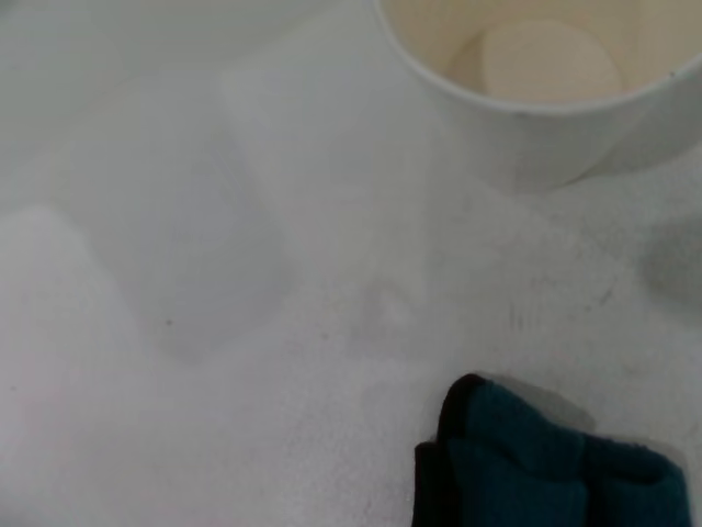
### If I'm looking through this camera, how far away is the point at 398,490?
About 19.1 centimetres from the camera.

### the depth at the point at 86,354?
The point at 86,354 sits about 21.7 centimetres away.

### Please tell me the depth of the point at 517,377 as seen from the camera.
The point at 517,377 sits about 19.1 centimetres away.

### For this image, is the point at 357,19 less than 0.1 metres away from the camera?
Nope

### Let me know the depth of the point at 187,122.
About 22.7 centimetres.

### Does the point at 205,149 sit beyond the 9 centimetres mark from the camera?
Yep

